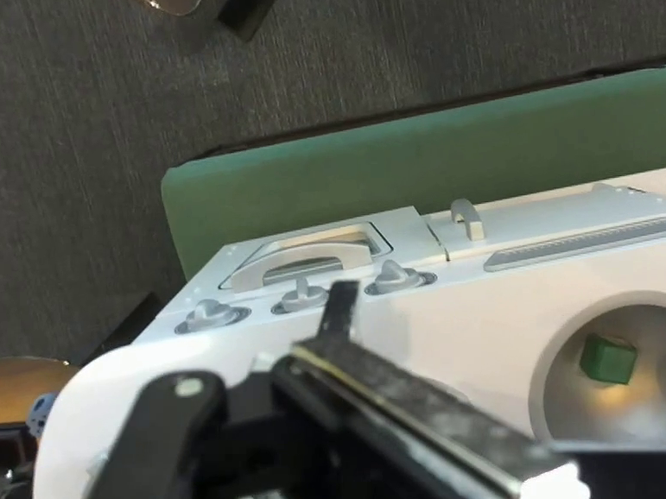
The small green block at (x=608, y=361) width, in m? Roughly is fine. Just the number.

0.04

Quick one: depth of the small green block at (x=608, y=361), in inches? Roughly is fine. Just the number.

19

